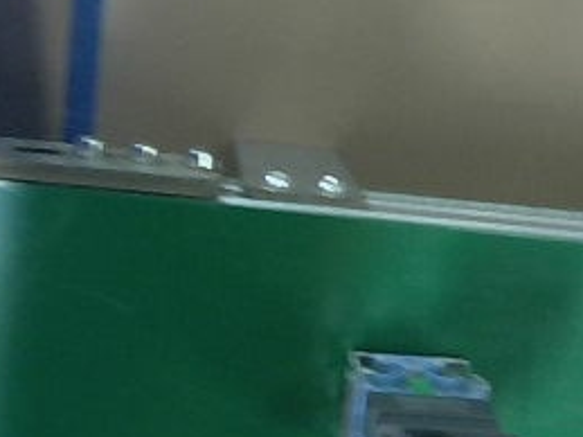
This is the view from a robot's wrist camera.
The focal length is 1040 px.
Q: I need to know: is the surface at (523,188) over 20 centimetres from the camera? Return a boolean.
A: true
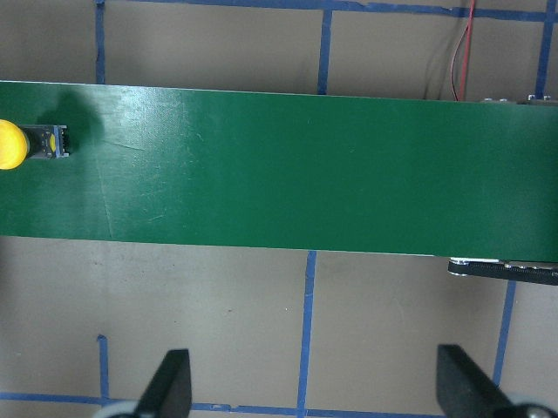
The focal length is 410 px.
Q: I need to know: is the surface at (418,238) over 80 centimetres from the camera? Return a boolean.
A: false
